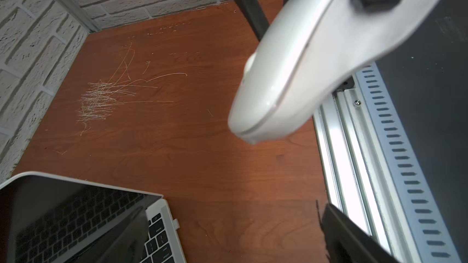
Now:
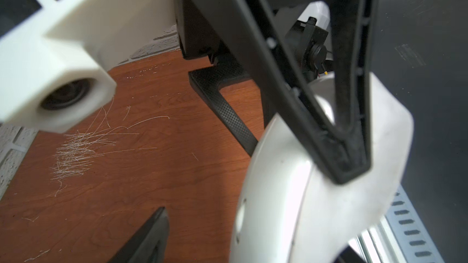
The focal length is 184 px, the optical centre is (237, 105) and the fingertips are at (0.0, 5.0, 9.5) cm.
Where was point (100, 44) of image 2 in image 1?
out of view
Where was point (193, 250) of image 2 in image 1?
[203, 192]
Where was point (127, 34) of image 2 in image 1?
out of view
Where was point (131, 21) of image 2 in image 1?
out of view
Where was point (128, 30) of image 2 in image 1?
out of view
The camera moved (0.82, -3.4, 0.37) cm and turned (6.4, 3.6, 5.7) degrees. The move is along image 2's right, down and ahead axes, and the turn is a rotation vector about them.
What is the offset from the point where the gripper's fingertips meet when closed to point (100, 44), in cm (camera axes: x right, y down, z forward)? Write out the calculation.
Same point in image 1: out of view, so can't triangulate
Estimated depth ≈ 7.7 cm
Right of the camera = (x − centre x) × depth / focal length = (100 − 237) × 7.7 / 184 = -5.7 cm
Down from the camera = (y − centre y) × depth / focal length = (44 − 105) × 7.7 / 184 = -2.6 cm
From the fingertips = (right, down, depth) − fingertips = (-5.7, -2.6, 7.7) − (0.0, 5.0, 9.5) = (-5.7, -7.6, -1.8) cm
Would closing now pinch that exact spot? no
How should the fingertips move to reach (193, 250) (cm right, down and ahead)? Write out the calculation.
Same point in image 1: (203, 192)
Lens distortion: small, but non-square pixels can throw off triangulation
Estimated depth ≈ 29.4 cm
Right of the camera ≈ -7.1 cm
Down from the camera ≈ 21.7 cm
From the fingertips = (right, down, depth) − fingertips = (-7.1, 21.7, 29.4) − (0.0, 5.0, 9.5) = (-7.1, 16.7, 19.9) cm
Would closing now pinch that exact spot? no
